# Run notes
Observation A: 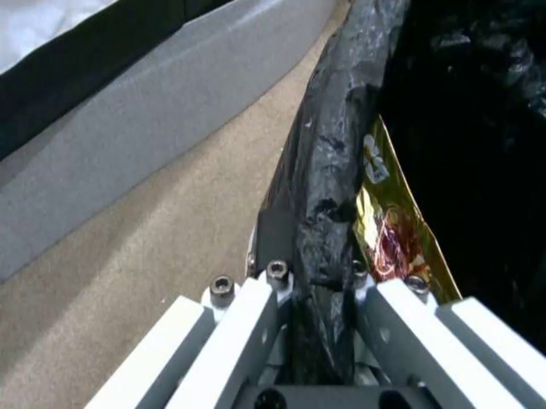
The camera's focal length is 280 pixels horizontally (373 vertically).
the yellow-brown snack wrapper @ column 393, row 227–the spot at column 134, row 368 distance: 20.0 cm
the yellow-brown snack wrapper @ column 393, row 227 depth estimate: 21.9 cm
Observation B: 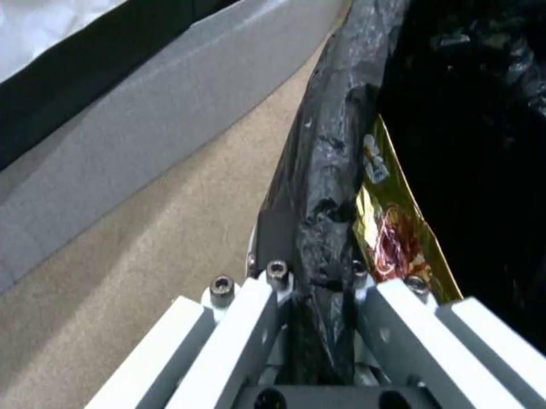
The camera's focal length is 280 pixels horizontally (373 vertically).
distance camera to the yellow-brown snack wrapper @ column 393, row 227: 22.1 cm
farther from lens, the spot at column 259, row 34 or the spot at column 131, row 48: the spot at column 259, row 34
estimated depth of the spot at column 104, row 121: 40.2 cm
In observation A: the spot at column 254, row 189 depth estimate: 57.5 cm
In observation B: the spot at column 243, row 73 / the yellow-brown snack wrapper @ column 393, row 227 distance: 44.9 cm
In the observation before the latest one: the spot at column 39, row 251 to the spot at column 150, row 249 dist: 17.2 cm
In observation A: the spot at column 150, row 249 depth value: 49.1 cm
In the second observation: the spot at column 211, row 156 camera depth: 59.6 cm
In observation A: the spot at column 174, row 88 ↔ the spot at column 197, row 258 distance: 23.0 cm
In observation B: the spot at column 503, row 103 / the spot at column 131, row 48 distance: 41.7 cm
